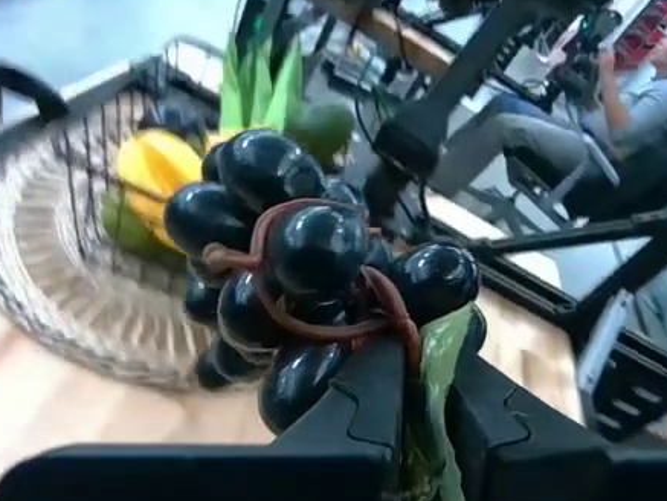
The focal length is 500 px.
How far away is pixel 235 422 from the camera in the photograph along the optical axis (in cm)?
41.9

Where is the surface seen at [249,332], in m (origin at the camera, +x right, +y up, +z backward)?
(-0.019, -0.019, -0.116)

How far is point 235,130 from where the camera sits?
554 mm

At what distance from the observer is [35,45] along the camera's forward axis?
2045 mm

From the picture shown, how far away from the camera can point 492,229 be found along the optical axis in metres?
0.843

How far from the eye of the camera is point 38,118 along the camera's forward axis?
555 millimetres

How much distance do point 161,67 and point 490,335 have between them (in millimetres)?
580

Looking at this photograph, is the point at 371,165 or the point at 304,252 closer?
the point at 304,252

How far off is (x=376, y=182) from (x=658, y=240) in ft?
1.248

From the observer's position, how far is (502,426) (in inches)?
2.38

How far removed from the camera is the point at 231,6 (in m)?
3.100

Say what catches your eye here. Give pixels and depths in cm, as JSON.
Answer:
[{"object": "grapes", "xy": [426, 384], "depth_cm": 8.6}]

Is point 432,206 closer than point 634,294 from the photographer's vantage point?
No

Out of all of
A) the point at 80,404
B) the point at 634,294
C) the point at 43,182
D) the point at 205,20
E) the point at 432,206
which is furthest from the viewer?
the point at 205,20

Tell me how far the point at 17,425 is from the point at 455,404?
0.380 meters

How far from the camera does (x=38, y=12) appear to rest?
221.4 cm

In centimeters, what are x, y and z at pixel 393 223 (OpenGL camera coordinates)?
(8.5, 3.7, -69.5)

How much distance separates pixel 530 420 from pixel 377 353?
0.101ft
